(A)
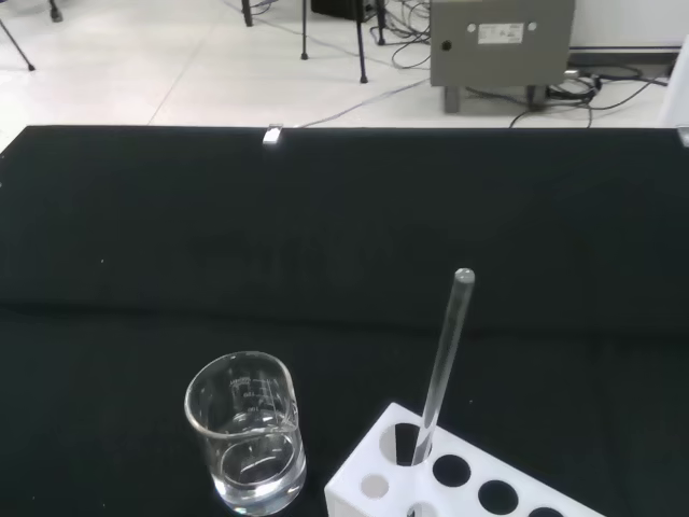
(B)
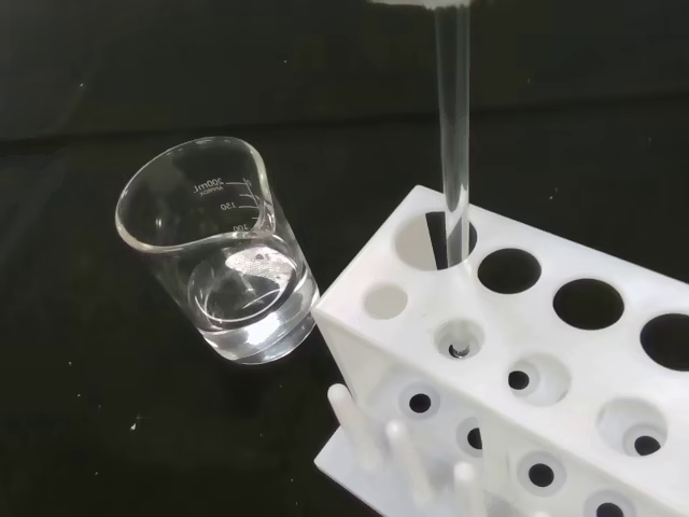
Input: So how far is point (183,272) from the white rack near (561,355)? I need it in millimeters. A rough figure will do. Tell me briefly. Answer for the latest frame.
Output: Close to 156 mm.
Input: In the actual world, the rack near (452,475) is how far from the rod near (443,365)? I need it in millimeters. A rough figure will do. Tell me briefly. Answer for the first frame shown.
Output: Somewhere around 105 mm.
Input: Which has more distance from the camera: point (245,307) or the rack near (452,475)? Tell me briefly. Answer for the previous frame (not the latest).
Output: Point (245,307) is further.
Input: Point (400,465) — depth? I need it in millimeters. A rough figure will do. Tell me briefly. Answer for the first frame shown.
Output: Somewhere near 385 mm.
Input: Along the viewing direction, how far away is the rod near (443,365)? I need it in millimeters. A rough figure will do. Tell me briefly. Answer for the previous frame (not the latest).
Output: That's 306 mm.
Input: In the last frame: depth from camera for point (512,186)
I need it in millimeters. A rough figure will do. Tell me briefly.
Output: 372 mm or so.
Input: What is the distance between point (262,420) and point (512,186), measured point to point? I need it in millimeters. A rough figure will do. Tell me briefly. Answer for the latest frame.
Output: Looks like 187 mm.
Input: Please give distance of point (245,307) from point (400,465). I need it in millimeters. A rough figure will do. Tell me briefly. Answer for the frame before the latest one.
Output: Just about 267 mm.
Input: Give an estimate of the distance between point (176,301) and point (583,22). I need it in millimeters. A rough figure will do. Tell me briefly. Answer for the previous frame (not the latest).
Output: The distance is about 2254 mm.
